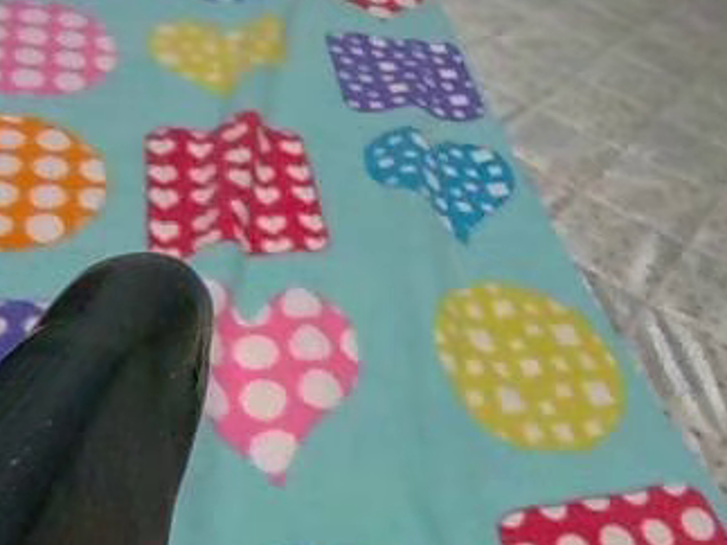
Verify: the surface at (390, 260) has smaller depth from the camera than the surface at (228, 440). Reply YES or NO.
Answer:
NO
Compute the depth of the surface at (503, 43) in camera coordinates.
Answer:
904mm
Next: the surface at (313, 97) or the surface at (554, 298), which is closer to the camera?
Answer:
The surface at (554, 298)
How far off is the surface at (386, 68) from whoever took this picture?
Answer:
800mm
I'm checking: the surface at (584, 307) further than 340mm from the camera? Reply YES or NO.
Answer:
YES
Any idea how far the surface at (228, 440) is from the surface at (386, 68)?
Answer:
428mm
